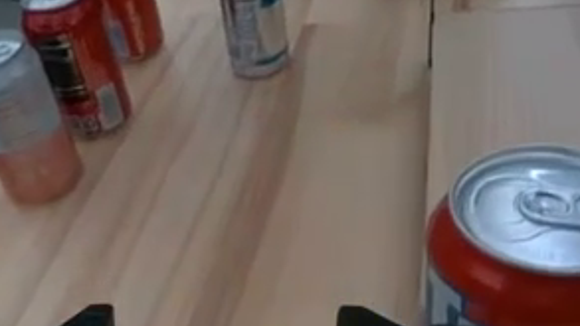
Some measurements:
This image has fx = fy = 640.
Given point <383, 113> and point <478, 168>, return the one closer to the camera. -> point <478, 168>
Depth reading at point <513, 163>? Round it. -> 22 cm
Can you tell if point <347, 38> is closer to the camera than point <72, 32>? Answer yes or no. -> no
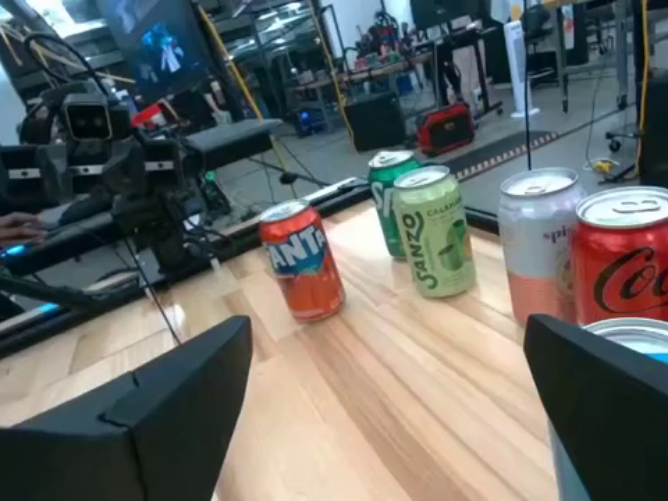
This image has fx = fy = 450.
Given point <429, 70> and point <654, 125>, return the one closer to the camera. -> point <654, 125>
Depth reading at point <475, 469>? Round it. -> 27 cm
Can you tell if point <653, 138> is closer to the camera than point <505, 77>? Answer yes or no. -> yes
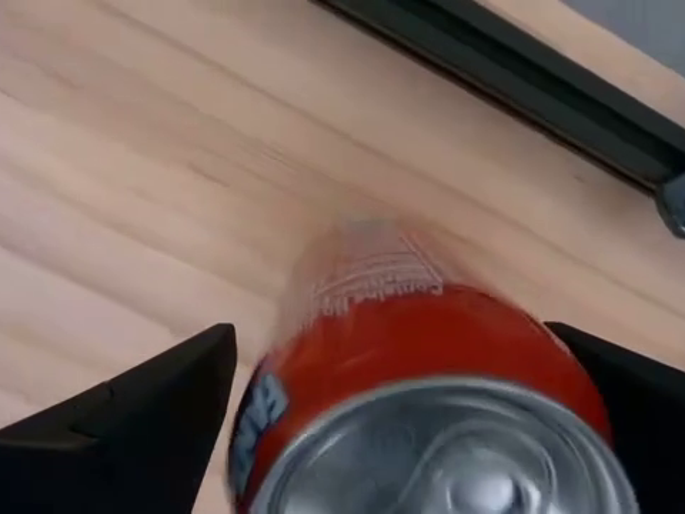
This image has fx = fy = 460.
Given point <675, 193> and point <572, 253>, return the one closer to the camera. -> point <675, 193>
Depth reading at point <448, 160>? Round it. -> 17 cm
Can you tell if point <20, 363> is closer to the camera than point <306, 49>? Answer yes or no. -> no
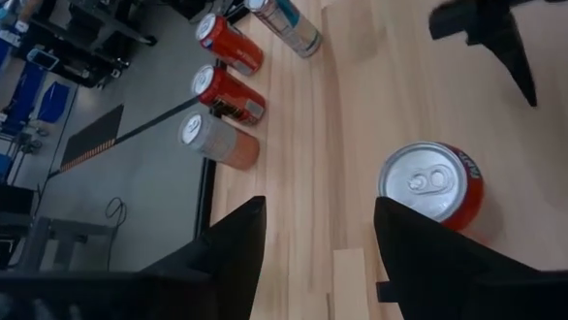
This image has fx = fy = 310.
Given point <98, 102> and point <389, 18>, return the one closer to the camera. -> point <389, 18>
Depth reading at point <358, 86>? Round it. -> 46 cm
Can you tell if point <271, 47> is closer to the camera than point <470, 112>? Answer yes or no. -> no
